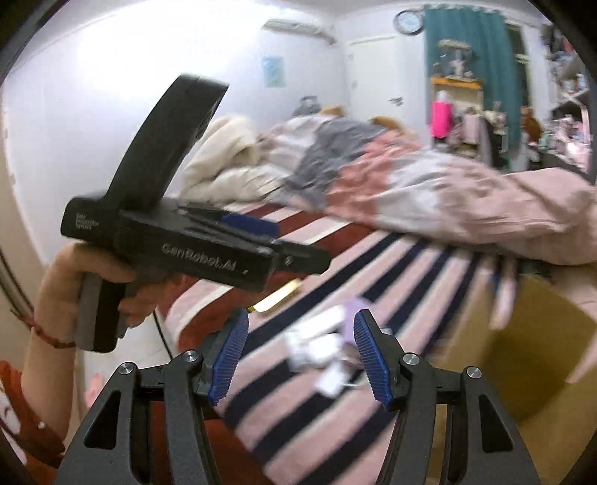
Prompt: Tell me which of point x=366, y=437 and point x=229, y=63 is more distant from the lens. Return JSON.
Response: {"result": "point x=229, y=63"}

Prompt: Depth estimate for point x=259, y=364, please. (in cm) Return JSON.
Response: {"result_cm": 29}

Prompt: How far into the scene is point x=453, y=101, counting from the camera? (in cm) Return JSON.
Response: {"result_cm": 171}

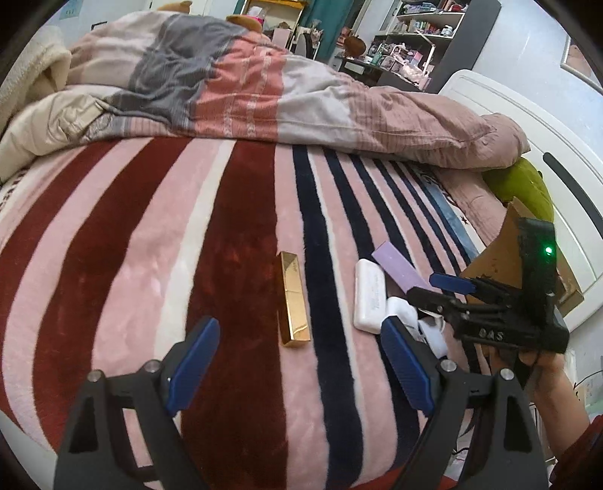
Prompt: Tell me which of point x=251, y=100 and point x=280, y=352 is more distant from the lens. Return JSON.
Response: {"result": "point x=251, y=100"}

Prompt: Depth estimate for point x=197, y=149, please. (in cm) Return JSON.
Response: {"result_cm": 32}

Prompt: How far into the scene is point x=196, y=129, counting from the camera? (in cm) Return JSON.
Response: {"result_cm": 33}

